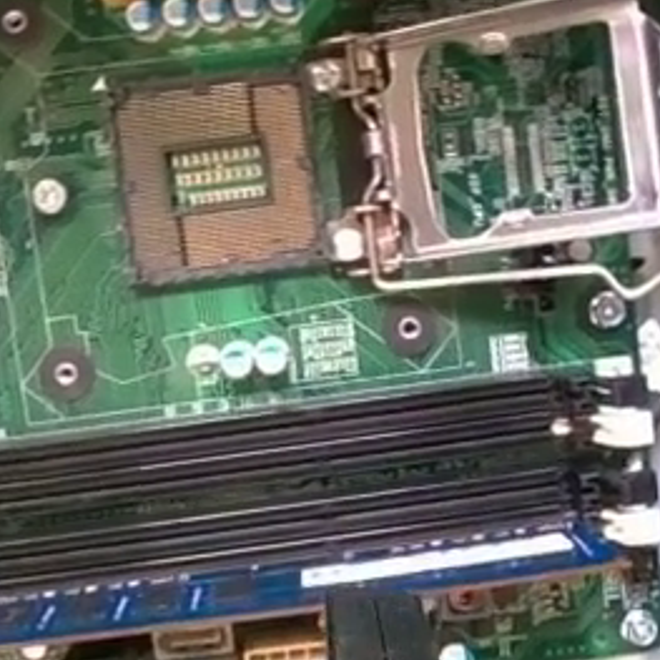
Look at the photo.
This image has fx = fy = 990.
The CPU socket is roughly 4 cm across.
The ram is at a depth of 20 cm.
